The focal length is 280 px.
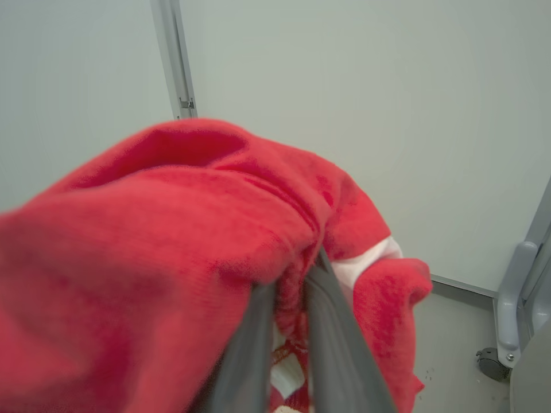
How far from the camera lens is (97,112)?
78.2cm

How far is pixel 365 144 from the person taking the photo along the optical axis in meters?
0.698

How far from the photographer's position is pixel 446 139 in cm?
60.2

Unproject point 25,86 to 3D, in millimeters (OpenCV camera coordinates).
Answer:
(-661, -317, 719)

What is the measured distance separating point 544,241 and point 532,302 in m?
0.151

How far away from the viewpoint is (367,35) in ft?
1.959

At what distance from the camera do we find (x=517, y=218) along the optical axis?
0.590m

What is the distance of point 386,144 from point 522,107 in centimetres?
26.1

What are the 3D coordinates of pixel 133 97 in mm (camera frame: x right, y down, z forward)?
(-391, -301, 768)

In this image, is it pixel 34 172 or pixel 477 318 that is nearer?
pixel 477 318

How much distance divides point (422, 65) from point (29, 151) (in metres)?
1.036

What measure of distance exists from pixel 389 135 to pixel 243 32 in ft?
1.539

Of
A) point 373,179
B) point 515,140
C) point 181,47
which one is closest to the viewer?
point 515,140

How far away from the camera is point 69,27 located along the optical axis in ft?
2.226

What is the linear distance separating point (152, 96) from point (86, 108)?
0.188 m

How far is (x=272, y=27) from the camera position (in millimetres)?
693

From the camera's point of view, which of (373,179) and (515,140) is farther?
(373,179)

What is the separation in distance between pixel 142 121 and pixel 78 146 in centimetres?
19.5

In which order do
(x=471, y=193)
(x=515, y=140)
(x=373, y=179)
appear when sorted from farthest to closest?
(x=373, y=179) → (x=471, y=193) → (x=515, y=140)

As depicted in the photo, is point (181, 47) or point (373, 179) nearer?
point (373, 179)

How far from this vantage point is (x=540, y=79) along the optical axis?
48.2cm

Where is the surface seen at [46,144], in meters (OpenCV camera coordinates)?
(-0.649, -0.177, 0.783)

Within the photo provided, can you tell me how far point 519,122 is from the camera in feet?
1.717
